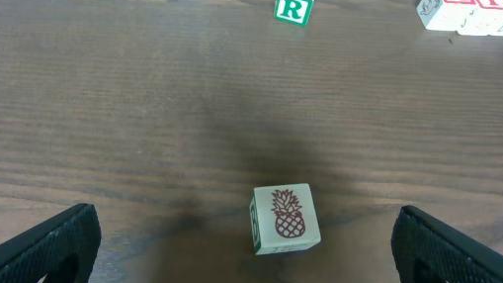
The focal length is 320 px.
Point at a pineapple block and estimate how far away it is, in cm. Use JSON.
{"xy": [286, 231], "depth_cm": 15.6}
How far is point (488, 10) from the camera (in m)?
0.27
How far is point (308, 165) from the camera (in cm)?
20.9
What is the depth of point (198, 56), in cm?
25.0
